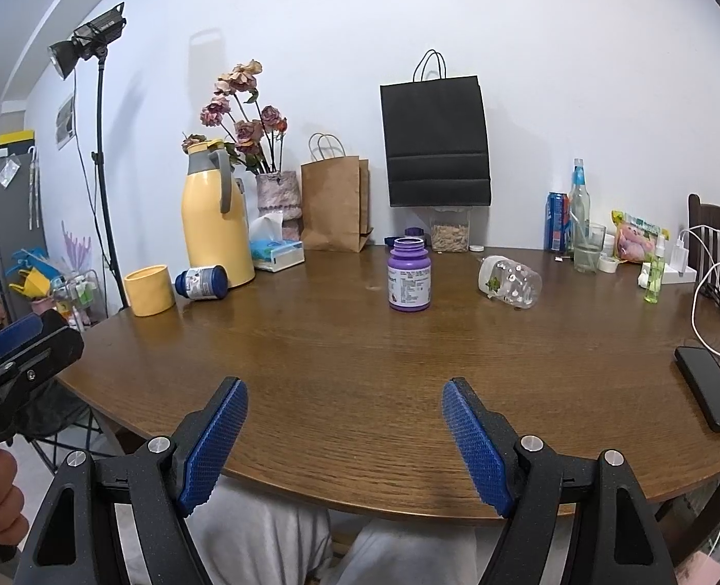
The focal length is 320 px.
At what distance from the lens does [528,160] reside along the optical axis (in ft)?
2.417

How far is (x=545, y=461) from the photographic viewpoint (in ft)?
0.210

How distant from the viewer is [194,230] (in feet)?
1.854

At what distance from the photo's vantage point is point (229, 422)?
0.303 ft

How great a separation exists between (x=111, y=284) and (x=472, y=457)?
2036 mm

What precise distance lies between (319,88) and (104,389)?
0.938 metres

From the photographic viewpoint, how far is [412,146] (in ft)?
2.331

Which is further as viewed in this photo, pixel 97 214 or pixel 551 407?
pixel 97 214

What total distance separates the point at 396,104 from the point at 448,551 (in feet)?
2.825

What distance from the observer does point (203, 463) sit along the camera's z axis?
0.070 meters

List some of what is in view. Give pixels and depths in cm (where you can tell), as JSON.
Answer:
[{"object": "tabletop", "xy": [350, 357], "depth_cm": 35.5}, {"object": "yellow cup", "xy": [149, 289], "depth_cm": 49.5}, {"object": "clear jar", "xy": [510, 283]}, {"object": "blue-capped bottle", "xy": [202, 283], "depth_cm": 53.3}, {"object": "purple bottle", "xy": [409, 280], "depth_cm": 44.4}]

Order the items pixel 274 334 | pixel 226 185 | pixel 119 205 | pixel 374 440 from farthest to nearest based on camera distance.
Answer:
pixel 119 205, pixel 226 185, pixel 274 334, pixel 374 440

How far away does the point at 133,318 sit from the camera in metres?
0.495

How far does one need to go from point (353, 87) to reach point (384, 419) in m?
0.893

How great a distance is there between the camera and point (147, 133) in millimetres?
1038

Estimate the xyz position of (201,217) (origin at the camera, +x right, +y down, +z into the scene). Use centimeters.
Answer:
(-31.0, -14.8, 55.5)

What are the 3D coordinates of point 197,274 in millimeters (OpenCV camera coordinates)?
(-304, -34, 538)

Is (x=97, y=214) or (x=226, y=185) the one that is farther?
(x=97, y=214)
